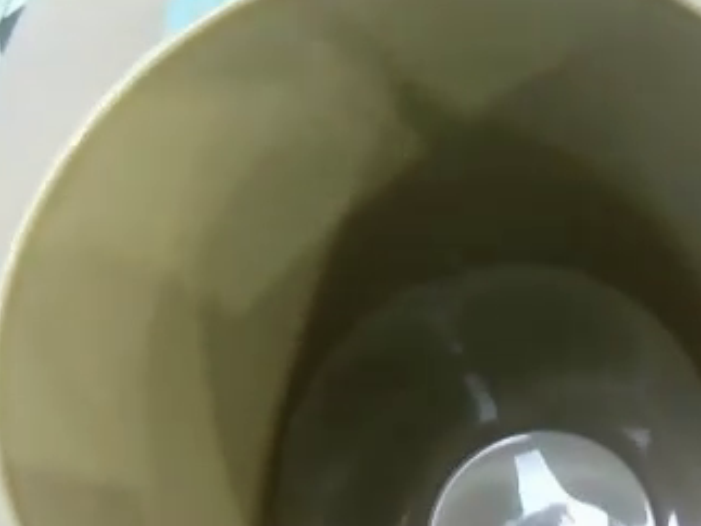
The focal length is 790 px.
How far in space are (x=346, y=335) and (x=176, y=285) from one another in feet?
0.15

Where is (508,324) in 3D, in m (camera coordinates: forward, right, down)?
(0.155, 0.032, 0.013)

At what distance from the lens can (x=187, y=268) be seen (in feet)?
0.40

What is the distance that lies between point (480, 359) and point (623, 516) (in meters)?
0.04

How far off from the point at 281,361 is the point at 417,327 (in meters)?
0.03

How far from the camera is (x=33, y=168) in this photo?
13.60 inches

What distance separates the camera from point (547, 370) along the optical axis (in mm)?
152

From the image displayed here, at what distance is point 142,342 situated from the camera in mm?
116

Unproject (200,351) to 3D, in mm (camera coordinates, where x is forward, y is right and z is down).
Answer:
(128, -25, 14)

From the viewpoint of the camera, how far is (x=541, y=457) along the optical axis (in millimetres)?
150

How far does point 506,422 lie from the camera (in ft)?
0.51

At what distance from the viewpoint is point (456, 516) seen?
153 millimetres

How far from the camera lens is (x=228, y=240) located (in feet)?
0.42

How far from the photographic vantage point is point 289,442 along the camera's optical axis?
0.15 metres

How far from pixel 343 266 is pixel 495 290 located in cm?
3.2

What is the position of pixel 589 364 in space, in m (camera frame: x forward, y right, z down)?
(0.148, 0.046, 0.020)
